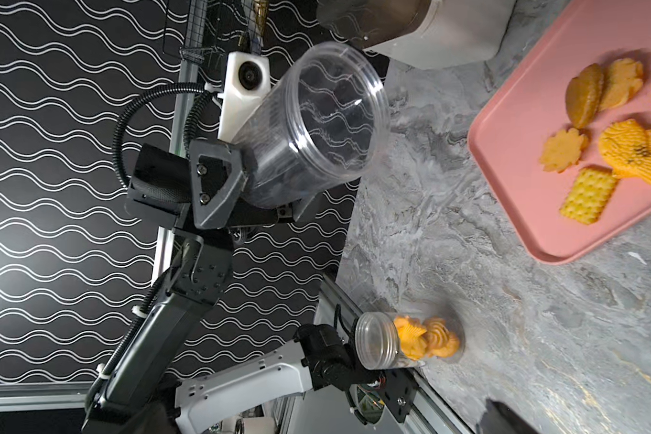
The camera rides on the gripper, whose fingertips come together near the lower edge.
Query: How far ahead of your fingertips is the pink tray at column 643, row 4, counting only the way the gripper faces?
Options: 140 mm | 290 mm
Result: 290 mm
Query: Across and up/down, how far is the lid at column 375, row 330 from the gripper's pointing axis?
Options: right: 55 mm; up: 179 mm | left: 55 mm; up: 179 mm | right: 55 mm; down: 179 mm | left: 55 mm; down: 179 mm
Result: right: 55 mm; down: 179 mm
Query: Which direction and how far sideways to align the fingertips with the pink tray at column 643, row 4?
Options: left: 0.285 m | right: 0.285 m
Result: right: 0.285 m
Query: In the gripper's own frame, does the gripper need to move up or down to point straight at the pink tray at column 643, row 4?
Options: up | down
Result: up
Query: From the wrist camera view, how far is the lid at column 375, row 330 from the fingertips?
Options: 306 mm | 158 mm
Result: 306 mm
